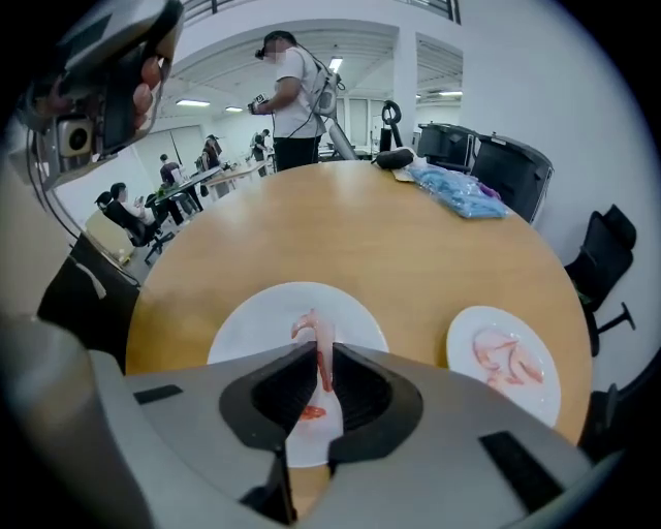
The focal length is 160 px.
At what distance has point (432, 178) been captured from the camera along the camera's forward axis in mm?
326

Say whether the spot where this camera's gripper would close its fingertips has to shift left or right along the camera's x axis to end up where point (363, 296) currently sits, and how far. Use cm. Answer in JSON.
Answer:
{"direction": "right", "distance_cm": 4.3}

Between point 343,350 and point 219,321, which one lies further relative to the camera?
point 219,321

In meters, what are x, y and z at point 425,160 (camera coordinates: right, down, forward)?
(0.333, -0.365, 0.420)

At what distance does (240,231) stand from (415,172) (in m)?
0.473

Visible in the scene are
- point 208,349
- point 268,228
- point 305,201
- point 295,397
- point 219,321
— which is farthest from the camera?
point 305,201

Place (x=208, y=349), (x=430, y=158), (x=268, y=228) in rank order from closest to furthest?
(x=208, y=349)
(x=268, y=228)
(x=430, y=158)

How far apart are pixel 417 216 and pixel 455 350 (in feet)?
0.779

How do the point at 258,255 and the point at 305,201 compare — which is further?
the point at 305,201

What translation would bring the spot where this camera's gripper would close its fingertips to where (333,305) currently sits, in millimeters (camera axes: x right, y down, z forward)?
(12, -18, 36)

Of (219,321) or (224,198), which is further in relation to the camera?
(224,198)

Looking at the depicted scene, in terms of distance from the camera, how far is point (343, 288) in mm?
164

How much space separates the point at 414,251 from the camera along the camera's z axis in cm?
19.5

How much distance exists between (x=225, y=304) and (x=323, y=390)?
13.7 cm

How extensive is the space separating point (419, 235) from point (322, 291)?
0.587 ft

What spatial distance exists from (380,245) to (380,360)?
15.9 centimetres

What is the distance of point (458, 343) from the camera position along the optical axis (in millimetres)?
102

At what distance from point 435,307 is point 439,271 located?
0.056 metres

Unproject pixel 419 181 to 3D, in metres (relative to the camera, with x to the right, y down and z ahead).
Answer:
(0.249, -0.232, 0.354)

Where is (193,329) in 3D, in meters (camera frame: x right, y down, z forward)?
(-0.151, 0.070, 0.137)

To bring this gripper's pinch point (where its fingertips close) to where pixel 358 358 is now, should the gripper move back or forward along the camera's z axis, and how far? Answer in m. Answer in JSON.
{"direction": "back", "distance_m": 0.024}

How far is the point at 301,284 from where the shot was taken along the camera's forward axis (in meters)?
0.159

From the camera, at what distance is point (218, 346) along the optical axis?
11.5 cm

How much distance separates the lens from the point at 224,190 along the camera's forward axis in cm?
253.8

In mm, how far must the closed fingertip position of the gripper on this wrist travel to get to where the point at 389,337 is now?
65

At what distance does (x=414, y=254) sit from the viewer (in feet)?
0.627

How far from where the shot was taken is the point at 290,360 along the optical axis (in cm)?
8.0
